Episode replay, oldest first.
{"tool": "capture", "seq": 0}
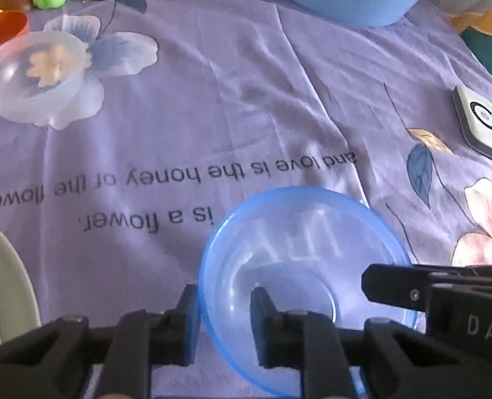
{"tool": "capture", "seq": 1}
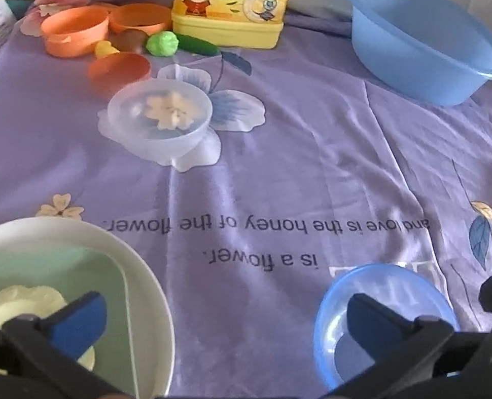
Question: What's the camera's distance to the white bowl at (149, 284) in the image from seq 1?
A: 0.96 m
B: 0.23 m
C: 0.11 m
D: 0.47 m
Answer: B: 0.23 m

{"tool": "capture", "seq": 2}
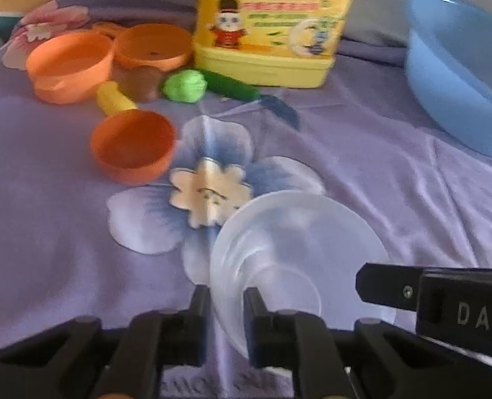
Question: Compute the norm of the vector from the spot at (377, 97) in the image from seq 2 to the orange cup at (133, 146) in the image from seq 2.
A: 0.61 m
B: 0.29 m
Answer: B: 0.29 m

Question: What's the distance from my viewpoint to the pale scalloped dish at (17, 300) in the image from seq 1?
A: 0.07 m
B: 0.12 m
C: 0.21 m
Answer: C: 0.21 m

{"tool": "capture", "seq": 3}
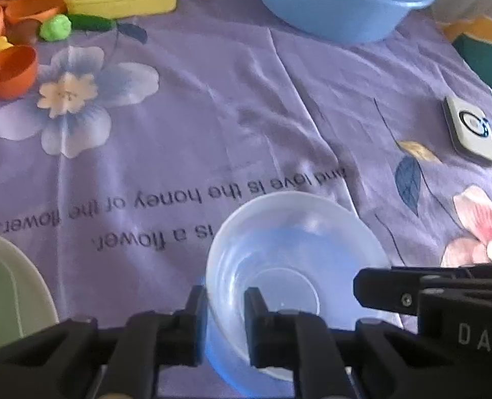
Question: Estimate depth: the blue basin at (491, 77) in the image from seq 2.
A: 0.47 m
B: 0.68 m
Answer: A: 0.47 m

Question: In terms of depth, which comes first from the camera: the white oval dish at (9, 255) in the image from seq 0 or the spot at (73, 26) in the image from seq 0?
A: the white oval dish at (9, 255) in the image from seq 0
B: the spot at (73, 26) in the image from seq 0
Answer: A: the white oval dish at (9, 255) in the image from seq 0

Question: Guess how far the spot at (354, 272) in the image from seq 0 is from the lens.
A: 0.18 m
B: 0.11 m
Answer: A: 0.18 m

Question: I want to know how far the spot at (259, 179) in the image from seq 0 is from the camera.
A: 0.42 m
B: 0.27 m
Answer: B: 0.27 m

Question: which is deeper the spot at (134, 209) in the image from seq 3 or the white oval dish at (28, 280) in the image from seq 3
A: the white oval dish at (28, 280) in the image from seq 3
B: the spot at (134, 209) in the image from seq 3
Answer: B: the spot at (134, 209) in the image from seq 3

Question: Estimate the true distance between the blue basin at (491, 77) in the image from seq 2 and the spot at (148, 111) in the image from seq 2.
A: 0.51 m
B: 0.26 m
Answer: A: 0.51 m

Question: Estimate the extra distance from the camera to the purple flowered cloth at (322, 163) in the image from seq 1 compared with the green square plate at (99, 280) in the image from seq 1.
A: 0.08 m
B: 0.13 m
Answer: B: 0.13 m

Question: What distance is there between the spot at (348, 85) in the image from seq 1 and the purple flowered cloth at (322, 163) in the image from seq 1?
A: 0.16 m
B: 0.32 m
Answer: A: 0.16 m

